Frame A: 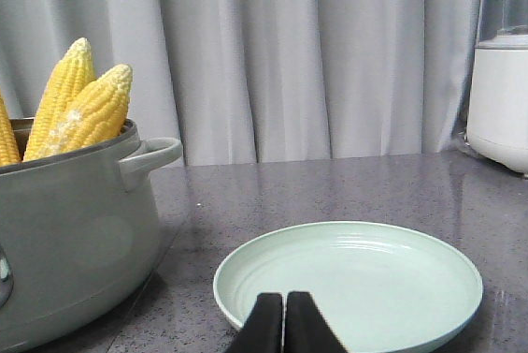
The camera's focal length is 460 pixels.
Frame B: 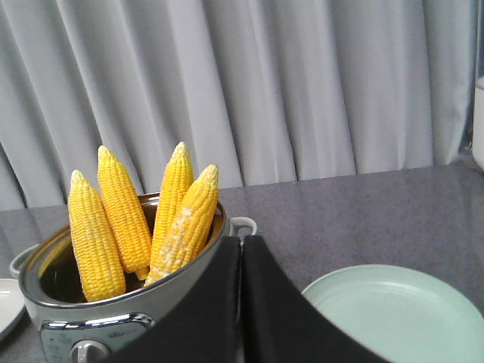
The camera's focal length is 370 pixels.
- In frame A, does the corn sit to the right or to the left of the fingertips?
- left
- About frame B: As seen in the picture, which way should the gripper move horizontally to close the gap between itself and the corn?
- left
